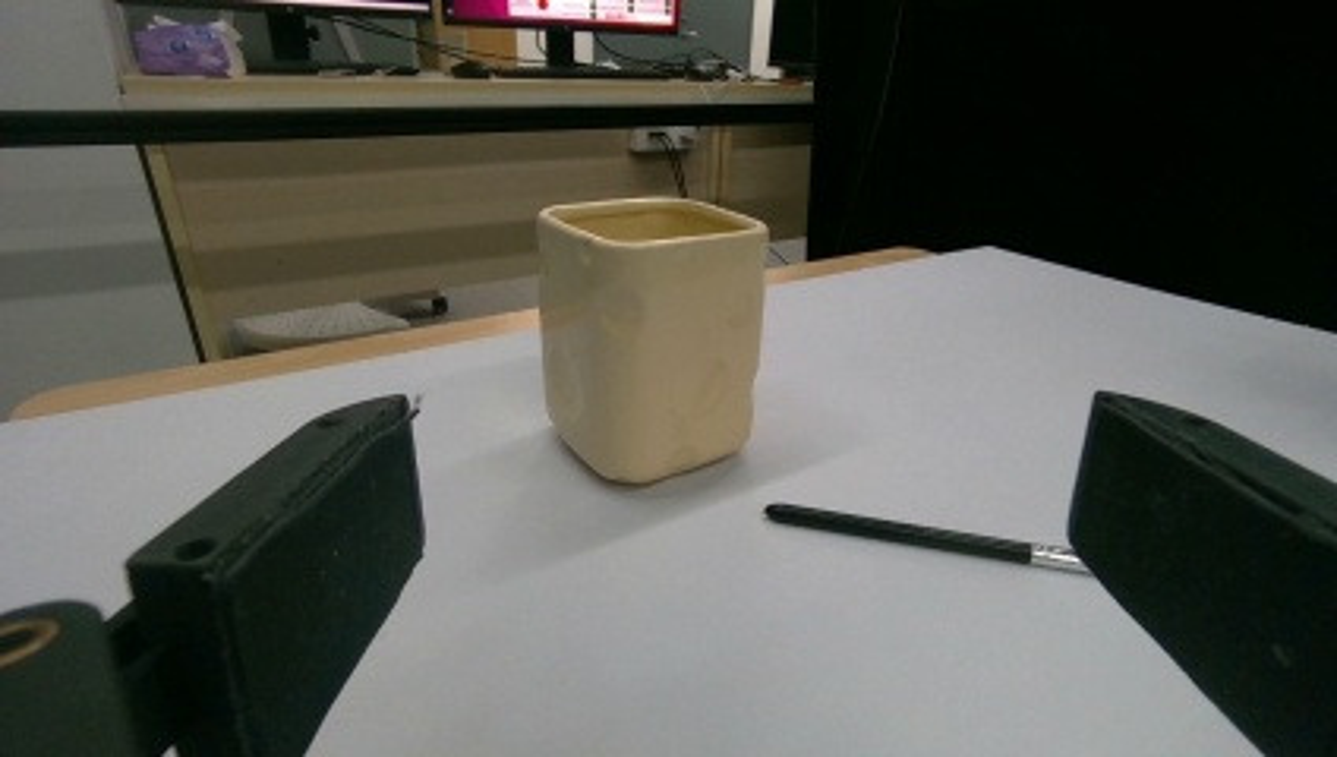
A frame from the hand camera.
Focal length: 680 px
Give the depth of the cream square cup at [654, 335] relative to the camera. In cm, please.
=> 26.5 centimetres
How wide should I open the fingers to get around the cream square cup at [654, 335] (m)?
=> 0.097 metres
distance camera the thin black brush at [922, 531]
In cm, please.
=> 26.9 centimetres
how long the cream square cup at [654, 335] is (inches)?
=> 5.4 inches
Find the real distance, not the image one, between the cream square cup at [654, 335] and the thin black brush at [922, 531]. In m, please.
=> 0.131 metres
